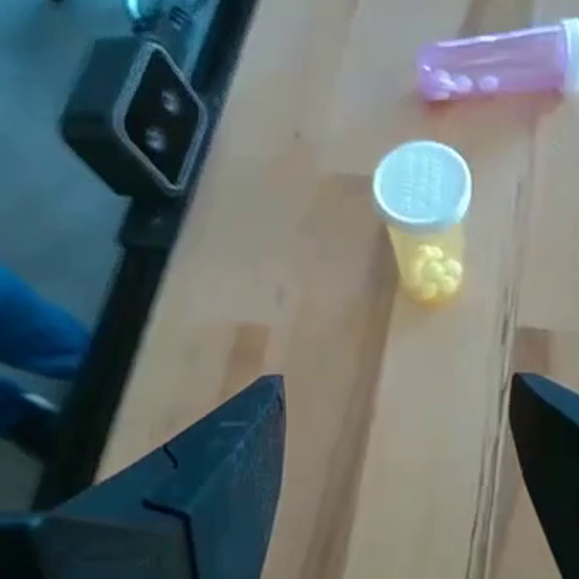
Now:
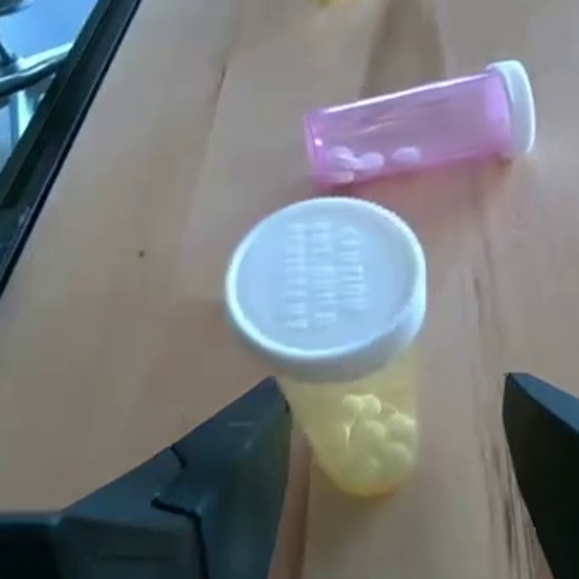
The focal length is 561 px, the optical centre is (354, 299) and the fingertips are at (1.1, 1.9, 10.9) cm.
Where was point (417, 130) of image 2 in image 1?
[499, 65]
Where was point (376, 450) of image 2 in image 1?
[436, 279]
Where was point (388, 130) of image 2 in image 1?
[478, 63]
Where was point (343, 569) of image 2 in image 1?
[407, 342]
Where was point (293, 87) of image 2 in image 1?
[412, 8]
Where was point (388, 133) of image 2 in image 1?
[478, 65]
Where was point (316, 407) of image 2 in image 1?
[404, 248]
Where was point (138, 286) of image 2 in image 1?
[295, 159]
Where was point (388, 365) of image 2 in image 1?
[447, 234]
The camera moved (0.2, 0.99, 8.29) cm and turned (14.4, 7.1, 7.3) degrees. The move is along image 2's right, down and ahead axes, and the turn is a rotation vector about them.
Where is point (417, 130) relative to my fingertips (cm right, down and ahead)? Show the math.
In image 1: (499, 65)
Lens distortion: small
Corrected for the turn = (499, 65) rotated by (-14.4, -7.1, -7.3) degrees = (400, 210)
Disparity in y = 210 - 130 = 80 px
Pixels from centre = 210 - 299 = -89 px
Depth = (focal length * move down - pixels from centre * move ahead) / disparity = (561 * 0.99 - (-89) * 8.29) / 80 = (555.39 - (-737.81)) / 80 = 1293.2 / 80 = 16.2 cm
Right of the camera = (x - centre x) * depth / focal length = (417 - 354) * 16.2 / 561 = 1.8 cm
Down from the camera = (y - centre y) * depth / focal length = (130 - 299) * 16.2 / 561 = -4.9 cm
From the fingertips = (right, down, depth) - fingertips = (1.8, -4.9, 16.2) - (1.1, 1.9, 10.9) = (0.7, -6.8, 5.3) cm
Between the fingers? no
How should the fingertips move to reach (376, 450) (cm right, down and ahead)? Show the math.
In image 1: (436, 279)
Lens distortion: small
Corrected for the turn = (436, 279) rotated by (-14.4, -7.1, -7.3) degrees = (373, 415)
Disparity in y = 415 - 450 = -35 px
Pixels from centre = 415 - 299 = 116 px
Depth = (focal length * move down - pixels from centre * move ahead) / disparity = (561 * 0.99 - 116 * 8.29) / (-35) = (555.39 - 961.64) / (-35) = -406.25 / (-35) = 11.6 cm
Right of the camera = (x - centre x) * depth / focal length = (376 - 354) * 11.6 / 561 = 0.5 cm
Down from the camera = (y - centre y) * depth / focal length = (450 - 299) * 11.6 / 561 = 3.1 cm
From the fingertips = (right, down, depth) - fingertips = (0.5, 3.1, 11.6) - (1.1, 1.9, 10.9) = (-0.6, 1.2, 0.7) cm
Between the fingers? maybe
